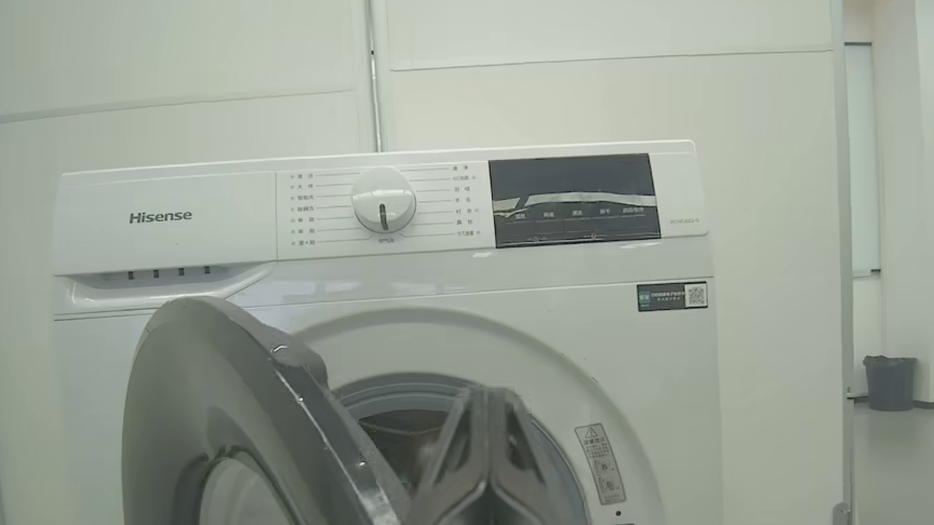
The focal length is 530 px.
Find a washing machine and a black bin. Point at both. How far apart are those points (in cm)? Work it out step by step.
Washing machine: at (492, 266), depth ≈ 42.6 cm
Black bin: at (891, 371), depth ≈ 247.8 cm
Offset in the image plane ≈ 194.7 cm
Depth offset = 247.8 - 42.6 = 205.2 cm
Total distance = √(offset in the image plane² + depth offset²) = √(194.7² + 205.2²) = 282.9 cm
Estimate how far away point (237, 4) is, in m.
0.904
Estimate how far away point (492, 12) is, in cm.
92.5
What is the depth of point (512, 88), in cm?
93.9
